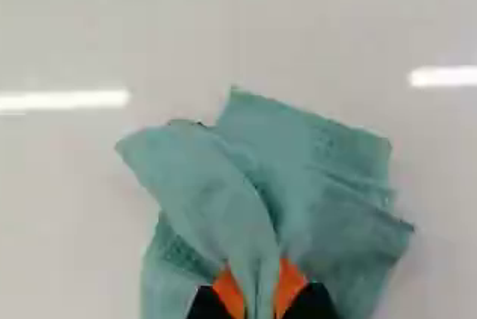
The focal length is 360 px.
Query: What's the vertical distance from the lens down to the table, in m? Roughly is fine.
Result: 0.23 m
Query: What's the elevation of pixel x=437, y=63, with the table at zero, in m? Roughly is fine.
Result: 0.00 m
